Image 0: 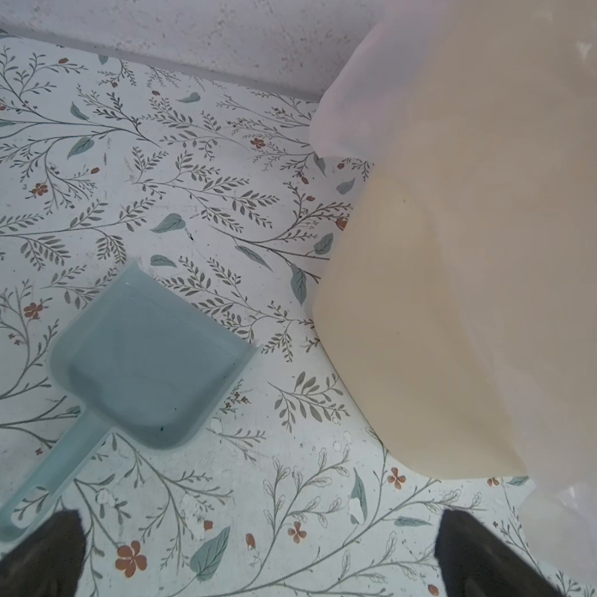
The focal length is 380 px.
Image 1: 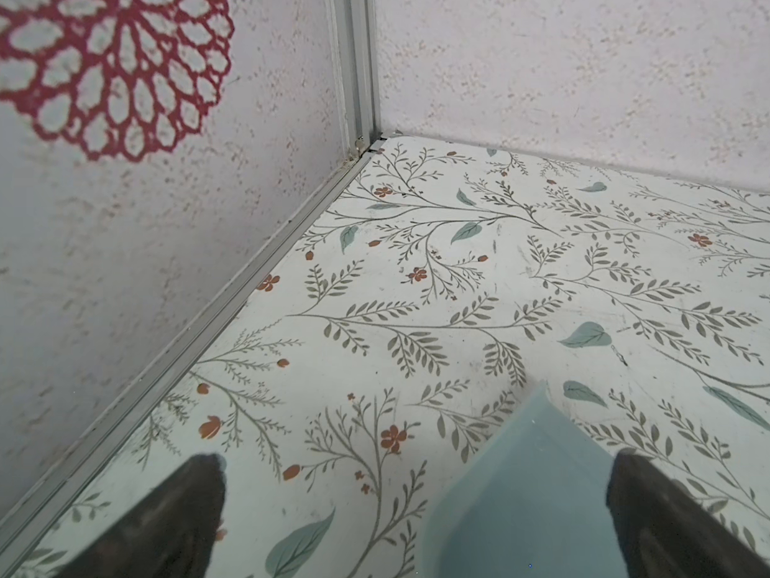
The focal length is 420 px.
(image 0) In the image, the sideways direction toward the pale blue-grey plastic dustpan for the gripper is left.
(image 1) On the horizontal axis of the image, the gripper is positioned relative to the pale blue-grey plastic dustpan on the left.
